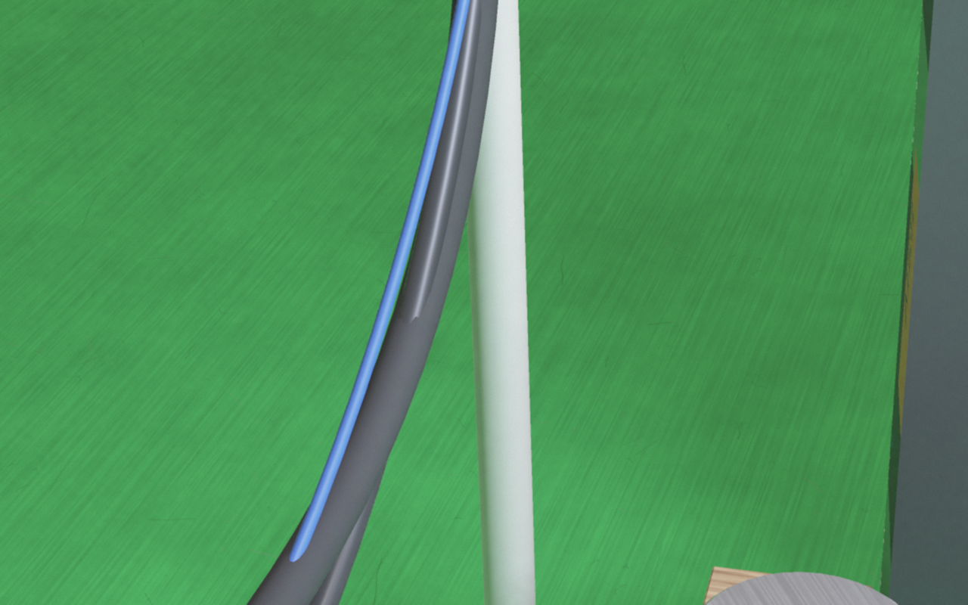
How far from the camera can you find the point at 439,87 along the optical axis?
1.908 feet

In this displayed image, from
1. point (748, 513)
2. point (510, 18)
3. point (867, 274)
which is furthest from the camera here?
point (867, 274)

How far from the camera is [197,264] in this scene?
1060 mm

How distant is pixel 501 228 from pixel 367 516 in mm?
113

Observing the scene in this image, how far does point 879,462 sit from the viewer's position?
0.885 metres

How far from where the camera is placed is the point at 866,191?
1.103 metres

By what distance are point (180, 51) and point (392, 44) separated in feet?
0.434

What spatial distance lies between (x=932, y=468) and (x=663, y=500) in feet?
0.631

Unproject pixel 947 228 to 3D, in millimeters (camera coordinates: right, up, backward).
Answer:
(143, 23, -647)

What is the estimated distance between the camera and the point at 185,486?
2.913 ft

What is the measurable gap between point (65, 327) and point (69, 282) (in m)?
0.046

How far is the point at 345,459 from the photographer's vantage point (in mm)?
555

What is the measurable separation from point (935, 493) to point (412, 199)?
0.750 feet

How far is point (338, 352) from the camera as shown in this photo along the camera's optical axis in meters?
0.979

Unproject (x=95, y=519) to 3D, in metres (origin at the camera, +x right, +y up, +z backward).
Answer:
(-0.161, -0.090, -0.869)

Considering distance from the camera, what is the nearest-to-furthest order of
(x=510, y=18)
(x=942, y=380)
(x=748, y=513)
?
(x=510, y=18)
(x=942, y=380)
(x=748, y=513)

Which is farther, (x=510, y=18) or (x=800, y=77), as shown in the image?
(x=800, y=77)

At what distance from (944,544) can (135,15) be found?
80.1 centimetres

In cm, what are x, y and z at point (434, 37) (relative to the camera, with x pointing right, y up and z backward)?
(-3.1, 16.5, -130.8)

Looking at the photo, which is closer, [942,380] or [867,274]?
[942,380]

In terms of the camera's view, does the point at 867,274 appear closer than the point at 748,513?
No

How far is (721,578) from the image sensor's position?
74.3 centimetres

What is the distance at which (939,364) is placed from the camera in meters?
0.671
